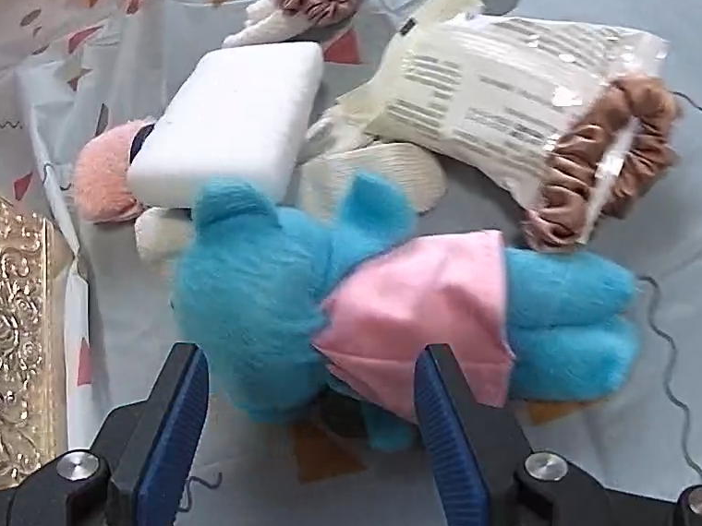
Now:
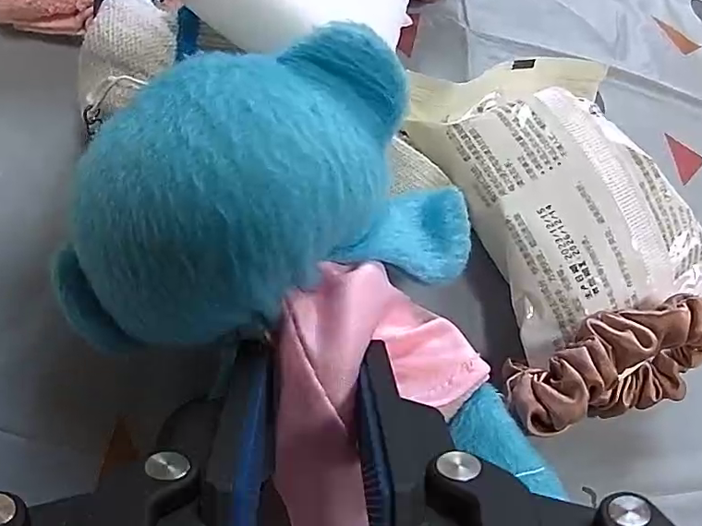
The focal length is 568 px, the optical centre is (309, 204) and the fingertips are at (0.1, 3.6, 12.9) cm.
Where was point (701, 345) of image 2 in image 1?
[655, 110]
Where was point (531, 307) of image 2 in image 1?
[506, 178]
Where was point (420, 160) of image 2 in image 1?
[380, 141]
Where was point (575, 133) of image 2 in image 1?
[461, 45]
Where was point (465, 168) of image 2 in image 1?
[409, 128]
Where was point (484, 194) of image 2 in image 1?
[428, 134]
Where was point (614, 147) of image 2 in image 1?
[489, 32]
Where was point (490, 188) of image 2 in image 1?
[429, 128]
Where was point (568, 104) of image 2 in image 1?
[445, 30]
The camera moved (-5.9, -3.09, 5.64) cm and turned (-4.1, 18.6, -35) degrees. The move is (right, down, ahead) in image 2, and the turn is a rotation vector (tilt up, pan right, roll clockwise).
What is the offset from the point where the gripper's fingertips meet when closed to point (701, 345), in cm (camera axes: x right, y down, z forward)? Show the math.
Match in image 1: (655, 110)
Lens distortion: too large to triangulate
Estimated depth ≈ 13.6 cm
Right of the camera ≈ 11.7 cm
Down from the camera ≈ 4.2 cm
From the fingertips = (right, down, depth) - fingertips = (11.7, 4.2, 13.6) - (0.1, 3.6, 12.9) = (11.6, 0.6, 0.7) cm
Is that point where the fingertips would close? no
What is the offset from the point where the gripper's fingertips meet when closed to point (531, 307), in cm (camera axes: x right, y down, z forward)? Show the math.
Match in image 1: (506, 178)
Lens distortion: large, but it mostly cancels out here
Corrected for the turn = (506, 178) rotated by (4.1, -18.6, 35) degrees = (317, 200)
Disparity in x = 317 - 531 = -214 px
Pixels from centre = 317 - 309 = 8 px
Depth = (focal length × move right - pixels from centre × move ahead) / disparity = (568 × (-5.9) - 8 × 5.64) / (-214) = (-3351.2 - 45.12) / (-214) = -3396.32 / (-214) = 15.9 cm
Right of the camera ≈ 6.7 cm
Down from the camera ≈ 3.1 cm
From the fingertips = (right, down, depth) - fingertips = (6.7, 3.1, 15.9) - (0.1, 3.6, 12.9) = (6.6, -0.5, 3.0) cm
Is that point where the fingertips would close? no
